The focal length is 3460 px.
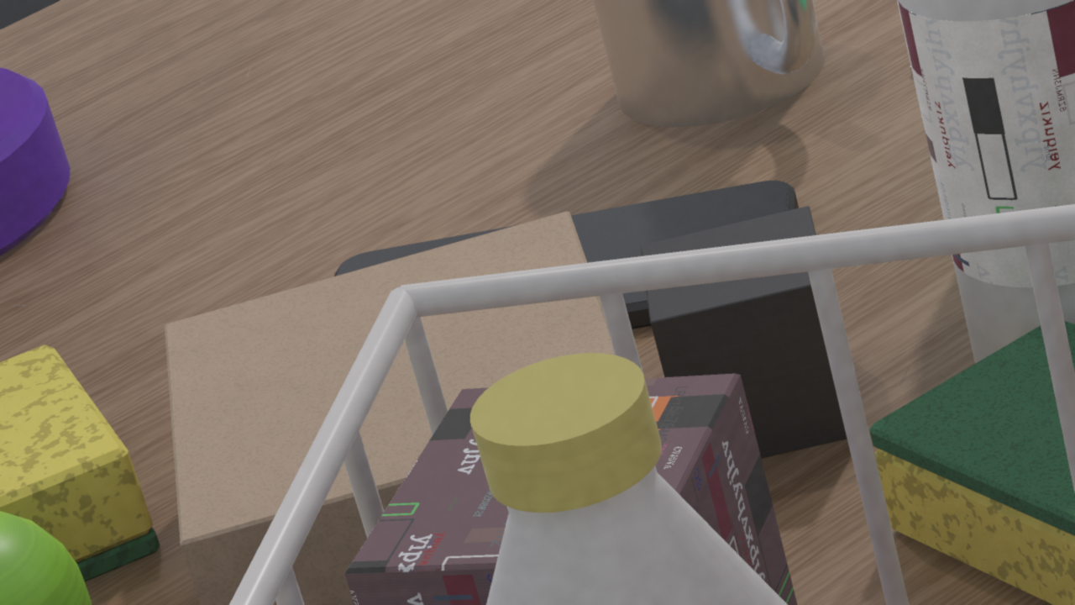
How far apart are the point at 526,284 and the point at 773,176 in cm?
32.3

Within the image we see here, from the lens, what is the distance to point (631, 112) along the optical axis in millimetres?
1136

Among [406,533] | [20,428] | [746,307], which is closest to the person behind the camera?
[406,533]

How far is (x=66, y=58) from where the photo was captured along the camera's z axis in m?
1.320

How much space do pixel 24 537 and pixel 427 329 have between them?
0.122m

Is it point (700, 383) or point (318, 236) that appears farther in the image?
point (318, 236)

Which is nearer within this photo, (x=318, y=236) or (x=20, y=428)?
(x=20, y=428)

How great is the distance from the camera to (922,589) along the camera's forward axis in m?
0.843

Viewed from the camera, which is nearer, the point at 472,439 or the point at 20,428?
the point at 472,439

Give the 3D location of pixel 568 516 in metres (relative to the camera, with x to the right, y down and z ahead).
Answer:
(0.005, 0.035, 0.572)

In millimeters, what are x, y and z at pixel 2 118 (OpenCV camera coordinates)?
(-183, -63, 1180)

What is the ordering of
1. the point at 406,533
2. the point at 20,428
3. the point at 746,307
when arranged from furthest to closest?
the point at 20,428
the point at 746,307
the point at 406,533

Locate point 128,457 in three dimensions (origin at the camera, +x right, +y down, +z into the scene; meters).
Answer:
(-0.111, 0.042, 0.942)

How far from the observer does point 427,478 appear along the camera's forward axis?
0.696 meters

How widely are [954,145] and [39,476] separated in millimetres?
264

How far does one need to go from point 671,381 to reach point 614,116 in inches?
17.45

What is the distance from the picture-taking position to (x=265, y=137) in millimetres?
1201

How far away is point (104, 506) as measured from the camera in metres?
0.943

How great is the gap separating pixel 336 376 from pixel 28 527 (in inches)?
3.54

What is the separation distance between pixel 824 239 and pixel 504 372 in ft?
0.539

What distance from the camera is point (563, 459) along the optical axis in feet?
1.854

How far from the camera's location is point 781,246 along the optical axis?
743 mm

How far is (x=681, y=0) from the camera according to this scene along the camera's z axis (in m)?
1.100
